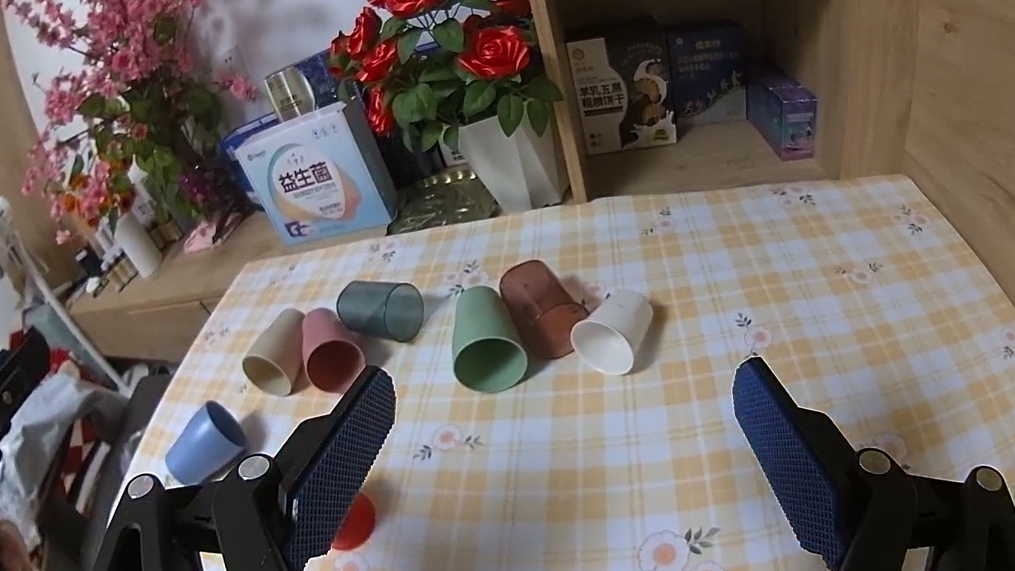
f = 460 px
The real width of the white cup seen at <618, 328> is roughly six centimetres.
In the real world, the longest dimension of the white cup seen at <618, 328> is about eight centimetres.
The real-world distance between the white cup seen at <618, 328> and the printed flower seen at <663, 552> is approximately twenty centimetres.
